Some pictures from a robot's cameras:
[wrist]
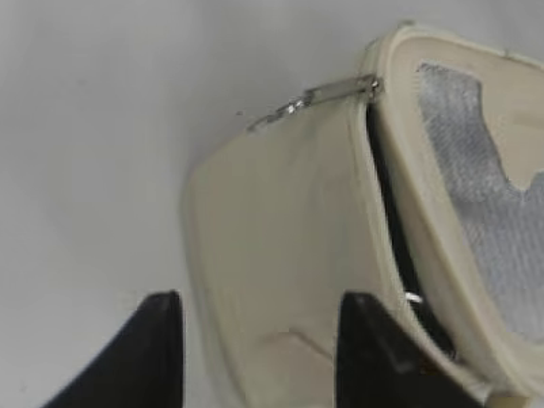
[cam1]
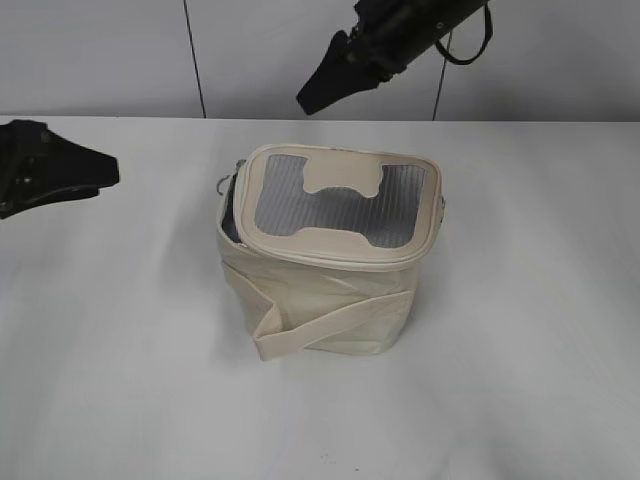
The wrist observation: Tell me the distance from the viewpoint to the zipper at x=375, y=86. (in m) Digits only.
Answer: 0.249
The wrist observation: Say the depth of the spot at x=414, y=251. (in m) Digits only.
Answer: 0.237
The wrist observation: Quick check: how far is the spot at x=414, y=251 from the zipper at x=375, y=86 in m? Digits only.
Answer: 0.063
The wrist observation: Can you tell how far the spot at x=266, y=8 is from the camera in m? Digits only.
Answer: 0.449
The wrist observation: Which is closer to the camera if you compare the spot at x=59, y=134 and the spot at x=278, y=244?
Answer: spot at x=278, y=244
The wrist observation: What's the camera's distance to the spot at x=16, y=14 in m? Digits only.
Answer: 0.330
